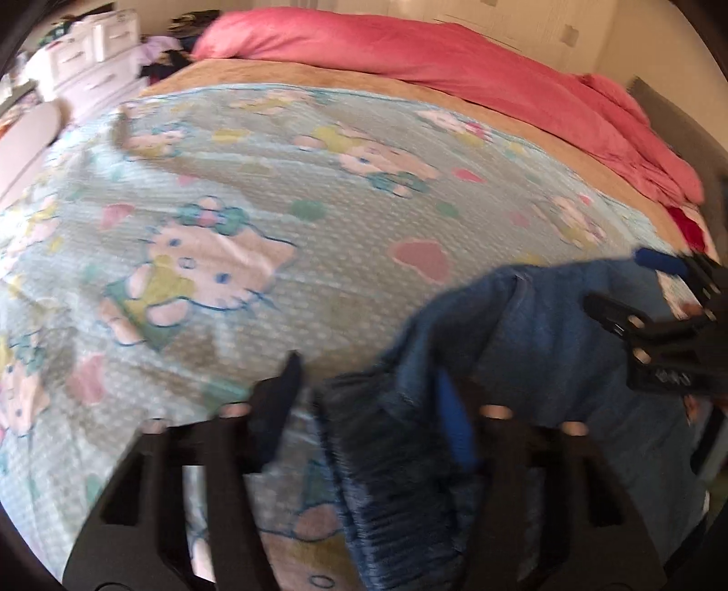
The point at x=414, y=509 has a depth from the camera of 7.7 cm.
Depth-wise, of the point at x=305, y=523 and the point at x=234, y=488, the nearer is the point at x=234, y=488.
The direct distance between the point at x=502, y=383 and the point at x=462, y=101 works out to 51.3 cm.
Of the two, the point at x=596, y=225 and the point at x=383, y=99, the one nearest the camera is the point at x=596, y=225.
